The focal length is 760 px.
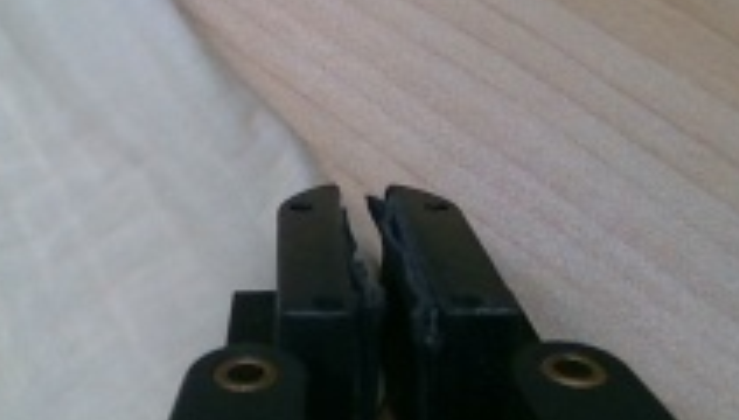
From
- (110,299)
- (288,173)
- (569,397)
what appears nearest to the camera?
(569,397)

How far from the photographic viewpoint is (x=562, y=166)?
12.3 centimetres

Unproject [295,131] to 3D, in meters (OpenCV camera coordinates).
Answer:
(-0.012, -0.013, 0.126)

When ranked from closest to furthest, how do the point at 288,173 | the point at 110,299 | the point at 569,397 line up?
the point at 569,397 → the point at 110,299 → the point at 288,173

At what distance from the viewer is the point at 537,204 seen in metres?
0.121

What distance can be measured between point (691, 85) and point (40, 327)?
110 millimetres

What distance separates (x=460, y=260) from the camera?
3.26 inches

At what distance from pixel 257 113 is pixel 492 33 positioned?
0.043 metres

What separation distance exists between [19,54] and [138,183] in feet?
0.122

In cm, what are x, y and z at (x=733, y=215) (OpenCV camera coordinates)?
(5.4, 0.1, 12.0)

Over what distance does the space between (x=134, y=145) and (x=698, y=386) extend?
9.3 centimetres

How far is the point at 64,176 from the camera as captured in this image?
12.2cm

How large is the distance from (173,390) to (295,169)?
44mm

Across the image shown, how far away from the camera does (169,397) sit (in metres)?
0.089

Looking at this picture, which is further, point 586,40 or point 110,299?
point 586,40

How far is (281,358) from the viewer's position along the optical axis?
0.071 meters

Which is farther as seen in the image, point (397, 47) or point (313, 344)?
point (397, 47)

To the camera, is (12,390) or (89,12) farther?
(89,12)

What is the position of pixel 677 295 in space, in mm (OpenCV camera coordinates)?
(44, 12, 115)

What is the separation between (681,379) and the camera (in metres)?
0.110

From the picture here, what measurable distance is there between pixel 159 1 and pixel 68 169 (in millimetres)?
37

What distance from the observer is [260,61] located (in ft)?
0.431

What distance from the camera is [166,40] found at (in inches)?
5.23
